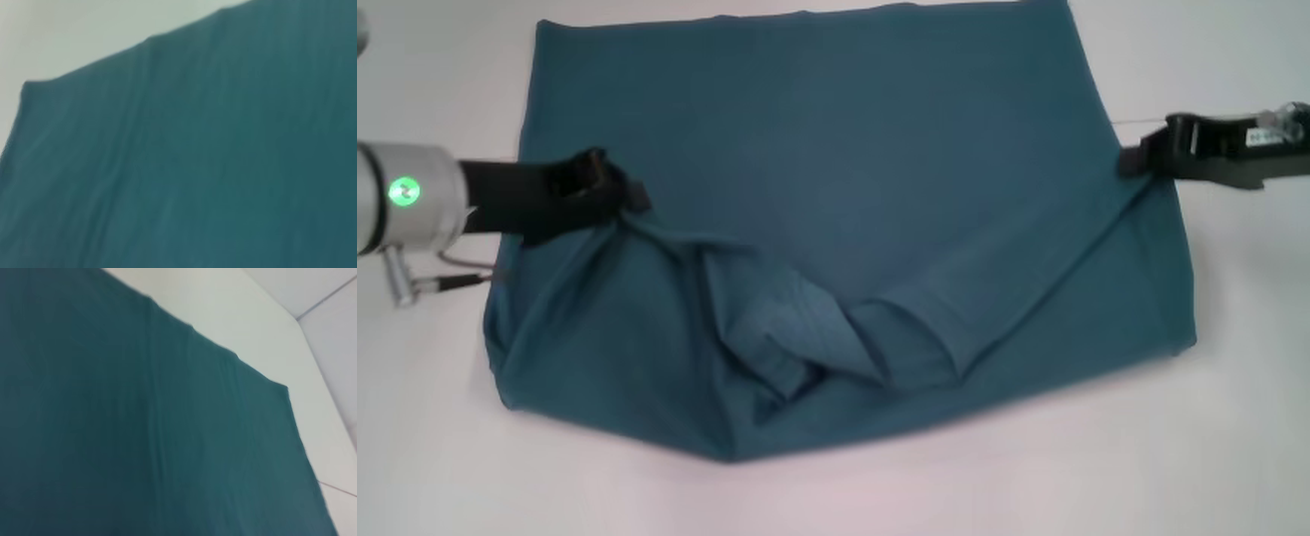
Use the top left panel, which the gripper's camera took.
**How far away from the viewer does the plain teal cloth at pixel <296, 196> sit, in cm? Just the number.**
39

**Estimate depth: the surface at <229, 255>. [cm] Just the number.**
40

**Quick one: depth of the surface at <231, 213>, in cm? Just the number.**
41

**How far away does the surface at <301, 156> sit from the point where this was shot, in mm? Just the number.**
405

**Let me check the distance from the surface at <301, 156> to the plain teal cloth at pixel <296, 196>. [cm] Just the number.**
3

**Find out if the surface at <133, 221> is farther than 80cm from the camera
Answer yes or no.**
No

